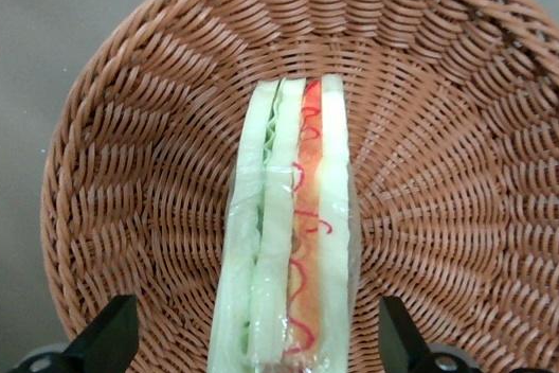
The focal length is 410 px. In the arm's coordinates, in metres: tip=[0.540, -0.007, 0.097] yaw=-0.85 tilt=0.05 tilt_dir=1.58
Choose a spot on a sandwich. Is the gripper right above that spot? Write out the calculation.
Sandwich: at (289, 250)
Spot straight below the gripper: (261, 302)
Offset right in the image ≈ 0.011 m
Offset up in the image ≈ 0.022 m
Image right, in the arm's axes = (cos(yaw), sin(yaw)) = (cos(-0.85), sin(-0.85)) = (0.660, -0.751)
Image up, in the arm's axes = (-sin(yaw), cos(yaw)) = (0.751, 0.660)
Move = offset right · image right + offset up · image up = 0.011 · (0.660, -0.751) + 0.022 · (0.751, 0.660) = (0.024, 0.006) m
New position = tip + move = (0.540, -0.007) + (0.024, 0.006) = (0.564, -0.001) m
Distance to move = √(0.024² + 0.006²) = 0.025 m
Lined up (within 0.02 m)? 0.025 ≥ 0.02, so no
